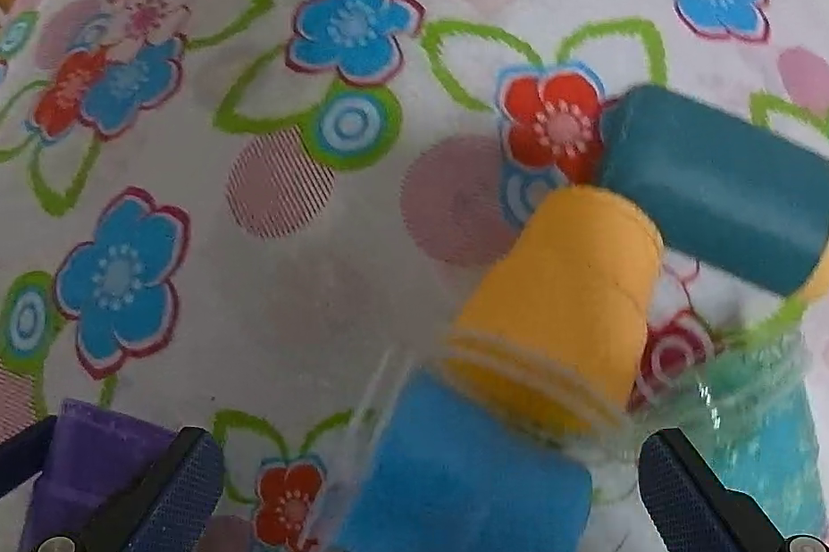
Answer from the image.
Where is the purple cup at (99, 452) relative to the yellow cup at (546, 343) in the image, left or right?
Answer: left
Hey, quick question: would the yellow cup at (546, 343) be narrow enough for the gripper if the fingers open to 0.1 m? Write 1 for yes and 0 for no.
Answer: 1
Does the purple cup at (99, 452) need to move down or up in the image so that it reaches the yellow cup at (546, 343)?
Answer: up
